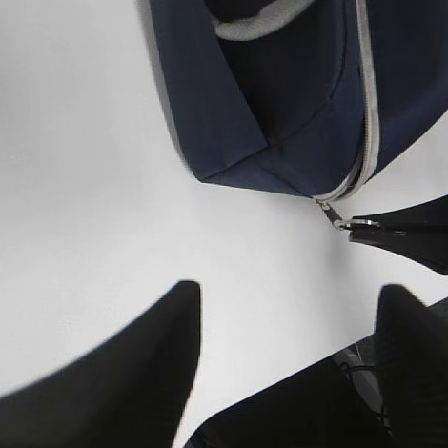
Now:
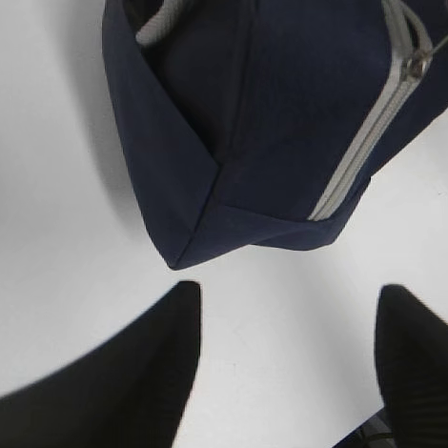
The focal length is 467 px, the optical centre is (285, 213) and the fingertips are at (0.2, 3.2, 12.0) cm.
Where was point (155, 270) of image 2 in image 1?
[181, 179]
